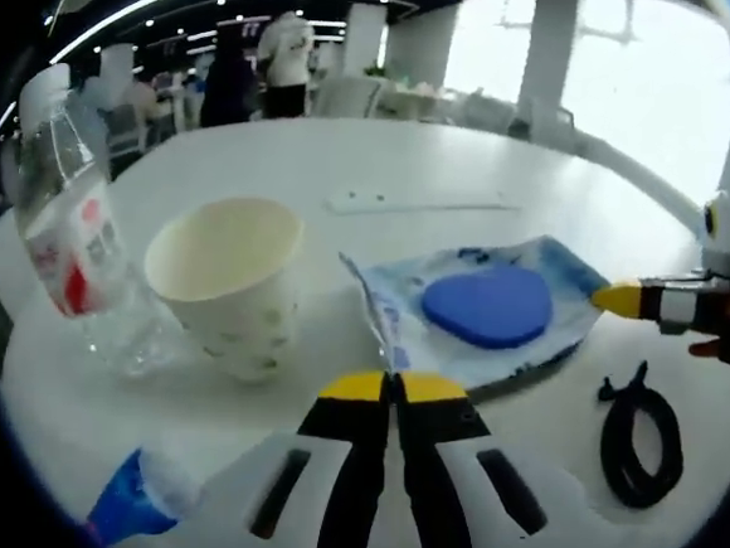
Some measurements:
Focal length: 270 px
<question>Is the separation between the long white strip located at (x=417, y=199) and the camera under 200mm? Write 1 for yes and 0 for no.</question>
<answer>0</answer>
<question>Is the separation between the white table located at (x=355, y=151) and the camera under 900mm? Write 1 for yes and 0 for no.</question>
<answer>1</answer>
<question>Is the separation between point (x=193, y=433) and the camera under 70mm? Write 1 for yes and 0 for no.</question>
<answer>0</answer>
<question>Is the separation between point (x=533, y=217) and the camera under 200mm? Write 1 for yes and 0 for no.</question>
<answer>0</answer>
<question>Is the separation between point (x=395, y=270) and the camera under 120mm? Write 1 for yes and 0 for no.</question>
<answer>0</answer>
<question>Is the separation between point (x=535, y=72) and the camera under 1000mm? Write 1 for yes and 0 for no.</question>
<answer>0</answer>
